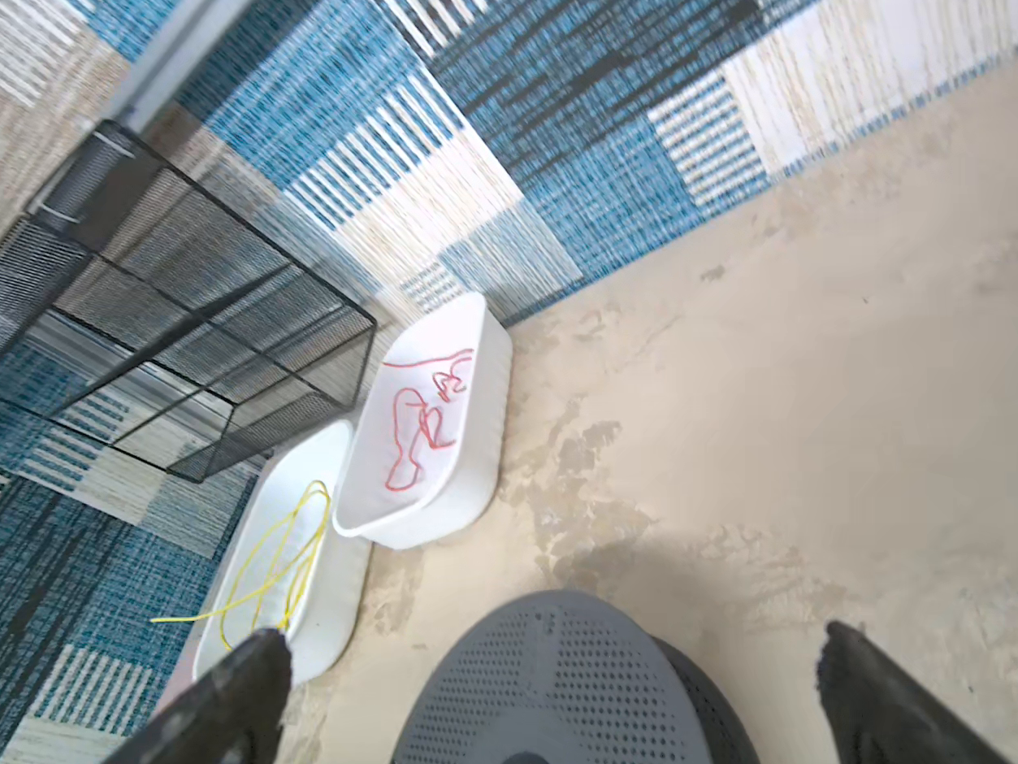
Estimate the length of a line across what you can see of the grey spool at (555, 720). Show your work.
Real span ≈ 18.5 cm
Edges: (407, 720), (738, 720)
Span in pixels = 738 - 407 = 331 px
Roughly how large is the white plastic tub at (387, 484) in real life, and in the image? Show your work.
Real span ≈ 25.2 cm
Edges: (401, 548), (469, 293)
Span in pixels = √((469 - 401)² + (548 - 293)²) = 264 px
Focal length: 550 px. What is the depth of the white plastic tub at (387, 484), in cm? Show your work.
Distance from the camera = focal length × real span / span in pixels = 550 × 25.2 / 264 = 52.5 cm
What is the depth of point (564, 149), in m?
0.526
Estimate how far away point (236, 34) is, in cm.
46.9
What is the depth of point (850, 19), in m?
0.431
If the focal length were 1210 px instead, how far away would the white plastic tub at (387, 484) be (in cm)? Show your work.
Distance from the camera = focal length × real span / span in pixels = 1210 × 25.2 / 264 = 115.5 cm
